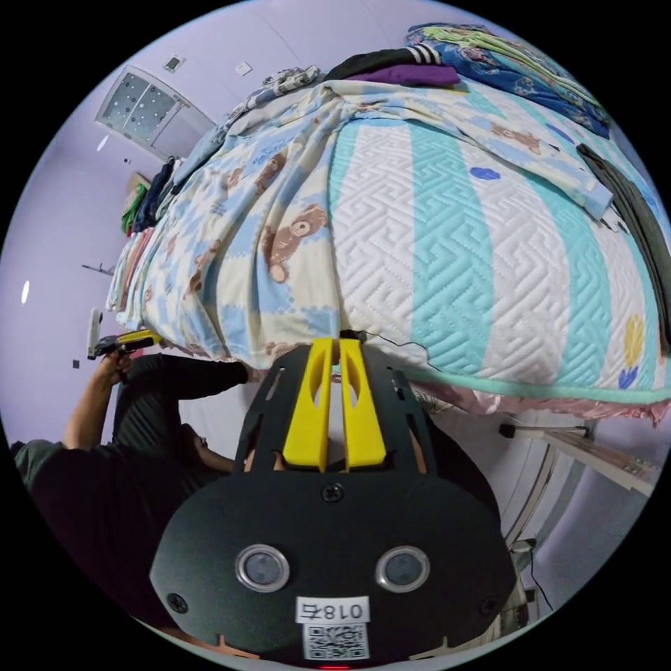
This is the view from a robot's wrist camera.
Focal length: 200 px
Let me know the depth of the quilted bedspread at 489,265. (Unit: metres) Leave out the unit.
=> 0.112
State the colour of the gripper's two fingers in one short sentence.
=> The gripper's two fingers are yellow.
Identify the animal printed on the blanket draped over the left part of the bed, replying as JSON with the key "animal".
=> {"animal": "teddy bear"}
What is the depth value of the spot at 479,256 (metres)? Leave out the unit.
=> 0.115
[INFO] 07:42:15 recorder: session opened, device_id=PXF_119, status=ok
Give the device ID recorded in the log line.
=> PXF_119
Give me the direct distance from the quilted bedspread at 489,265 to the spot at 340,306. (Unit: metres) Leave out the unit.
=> 0.124
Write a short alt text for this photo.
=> A fisheye view from a gripper facing a bed with blankets and folded clothes, with a person sitting beside it.
